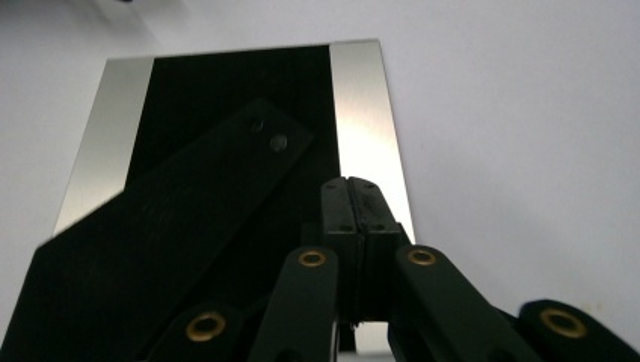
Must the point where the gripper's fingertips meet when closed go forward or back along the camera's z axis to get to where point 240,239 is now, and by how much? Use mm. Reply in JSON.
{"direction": "forward", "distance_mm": 20}

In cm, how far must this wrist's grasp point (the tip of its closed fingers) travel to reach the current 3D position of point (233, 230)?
5.1

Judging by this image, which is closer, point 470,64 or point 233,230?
point 233,230

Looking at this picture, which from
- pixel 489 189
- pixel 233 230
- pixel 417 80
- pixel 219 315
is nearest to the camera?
pixel 219 315

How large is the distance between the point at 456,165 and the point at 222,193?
11.3 centimetres

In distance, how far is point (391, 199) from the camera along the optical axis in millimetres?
152

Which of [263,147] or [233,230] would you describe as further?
[263,147]

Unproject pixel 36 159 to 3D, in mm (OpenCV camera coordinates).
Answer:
(-149, -11, 172)

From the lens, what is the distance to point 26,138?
0.177 m

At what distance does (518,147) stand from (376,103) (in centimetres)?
7.5

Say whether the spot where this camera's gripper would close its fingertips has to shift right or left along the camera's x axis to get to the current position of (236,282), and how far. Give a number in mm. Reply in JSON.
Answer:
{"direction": "left", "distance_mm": 39}

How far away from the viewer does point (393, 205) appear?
0.494ft

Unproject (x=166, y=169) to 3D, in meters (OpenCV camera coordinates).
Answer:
(-0.075, -0.005, 0.161)

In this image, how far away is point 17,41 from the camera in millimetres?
206

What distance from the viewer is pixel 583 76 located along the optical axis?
181mm

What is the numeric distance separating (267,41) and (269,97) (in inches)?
1.78

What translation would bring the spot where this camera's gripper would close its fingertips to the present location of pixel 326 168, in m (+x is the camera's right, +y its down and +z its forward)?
(-0.005, -0.012, 0.046)

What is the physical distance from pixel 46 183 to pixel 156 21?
118mm

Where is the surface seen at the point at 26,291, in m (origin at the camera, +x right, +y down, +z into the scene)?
(-0.122, 0.046, 0.135)

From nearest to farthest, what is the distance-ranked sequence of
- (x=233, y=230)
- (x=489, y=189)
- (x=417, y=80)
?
(x=233, y=230) → (x=489, y=189) → (x=417, y=80)

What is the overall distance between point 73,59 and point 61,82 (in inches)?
0.69

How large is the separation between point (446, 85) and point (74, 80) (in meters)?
0.216

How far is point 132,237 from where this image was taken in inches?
5.29

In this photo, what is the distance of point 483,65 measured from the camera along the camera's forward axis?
187mm

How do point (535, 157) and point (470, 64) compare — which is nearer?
point (535, 157)

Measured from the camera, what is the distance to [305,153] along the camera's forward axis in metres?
0.161

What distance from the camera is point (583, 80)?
18.0 cm
